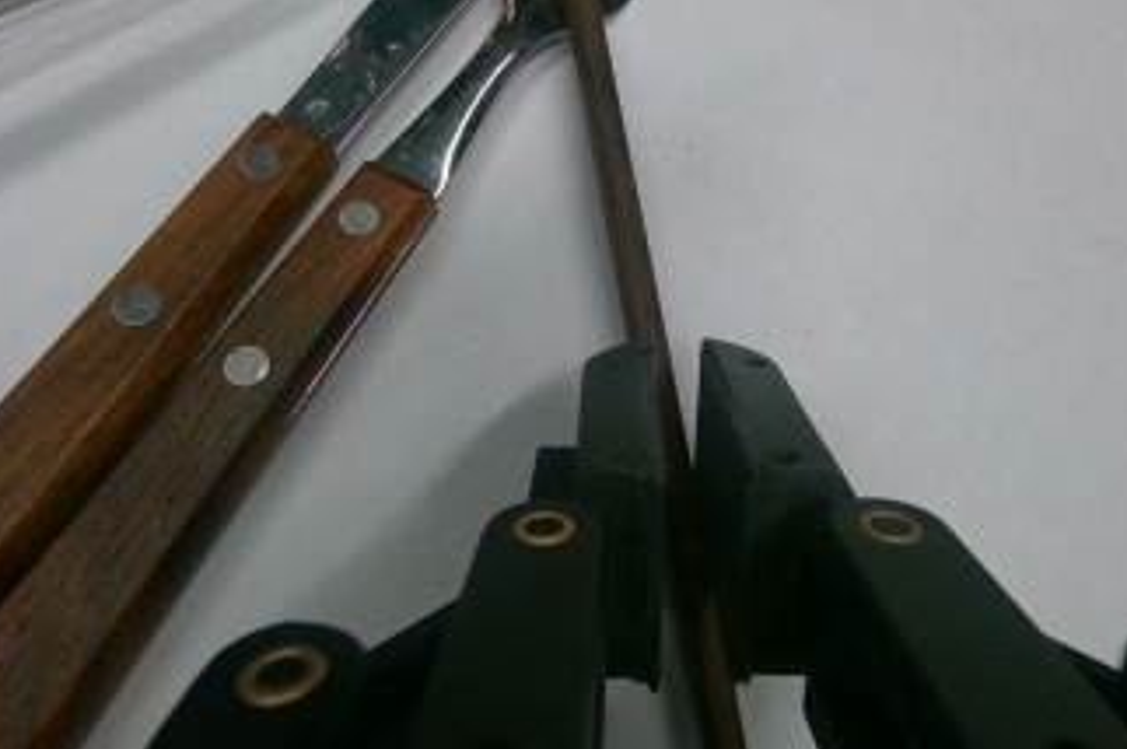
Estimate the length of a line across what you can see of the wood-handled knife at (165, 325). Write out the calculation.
True size ~ 1.5 cm
Edge pixels: (112, 279), (197, 352)
Size in pixels = sqrt((197 - 112)**2 + (352 - 279)**2) = 112 px
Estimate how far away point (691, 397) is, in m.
0.101
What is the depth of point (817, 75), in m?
0.148
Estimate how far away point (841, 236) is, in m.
0.134
